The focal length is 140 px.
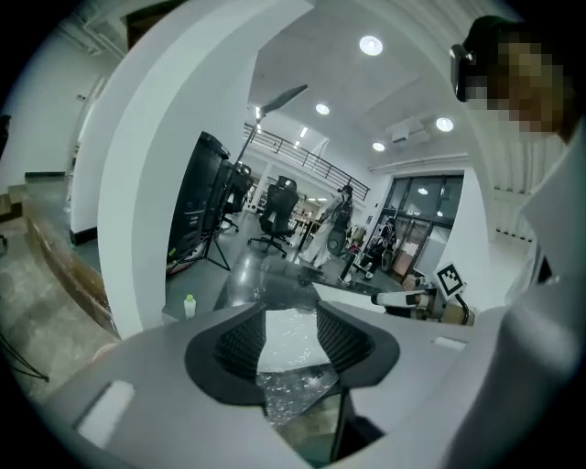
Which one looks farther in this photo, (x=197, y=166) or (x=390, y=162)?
(x=390, y=162)

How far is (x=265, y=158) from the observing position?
19.009 ft

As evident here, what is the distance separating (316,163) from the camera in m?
6.339

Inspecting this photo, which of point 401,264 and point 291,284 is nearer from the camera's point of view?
point 291,284

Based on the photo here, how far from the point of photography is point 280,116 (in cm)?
585.6

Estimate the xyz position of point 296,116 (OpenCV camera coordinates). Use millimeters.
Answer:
(218, -5763, 5617)

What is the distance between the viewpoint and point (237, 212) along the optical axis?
2.343 m

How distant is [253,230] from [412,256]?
5338mm

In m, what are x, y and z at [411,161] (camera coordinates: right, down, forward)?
(4.912, -2.952, 4.228)

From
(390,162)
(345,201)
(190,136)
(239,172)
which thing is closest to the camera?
(190,136)

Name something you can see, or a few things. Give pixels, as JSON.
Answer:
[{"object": "white footwear", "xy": [294, 341]}]

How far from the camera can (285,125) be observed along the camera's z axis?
20.240 ft

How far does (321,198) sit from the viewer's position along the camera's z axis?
22.256 feet

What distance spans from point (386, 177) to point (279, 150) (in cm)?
549.6

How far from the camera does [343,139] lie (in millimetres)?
6022

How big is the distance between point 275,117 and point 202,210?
298.78 inches

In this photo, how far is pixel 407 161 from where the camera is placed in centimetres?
438.5

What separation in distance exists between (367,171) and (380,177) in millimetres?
764
